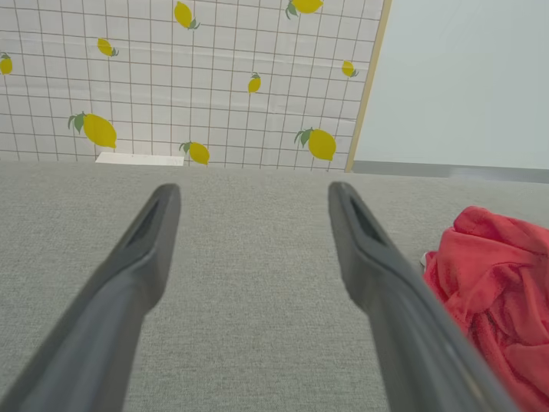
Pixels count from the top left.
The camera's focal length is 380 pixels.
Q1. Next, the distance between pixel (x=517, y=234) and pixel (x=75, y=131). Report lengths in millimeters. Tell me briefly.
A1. The actual distance between pixel (x=517, y=234) and pixel (x=75, y=131) is close to 932 mm.

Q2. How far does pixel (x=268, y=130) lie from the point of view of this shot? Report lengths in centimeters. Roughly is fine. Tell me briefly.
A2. Pixel (x=268, y=130) sits 97 cm from the camera.

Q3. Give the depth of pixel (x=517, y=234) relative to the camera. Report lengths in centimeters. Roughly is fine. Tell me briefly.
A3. The distance between the lens and pixel (x=517, y=234) is 29 cm.

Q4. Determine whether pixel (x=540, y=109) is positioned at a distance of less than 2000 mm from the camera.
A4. Yep.

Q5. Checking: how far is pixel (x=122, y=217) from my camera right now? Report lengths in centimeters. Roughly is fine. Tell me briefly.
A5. The distance from the camera to pixel (x=122, y=217) is 35 cm.

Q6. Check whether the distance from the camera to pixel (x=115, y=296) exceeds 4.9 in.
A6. Nope.

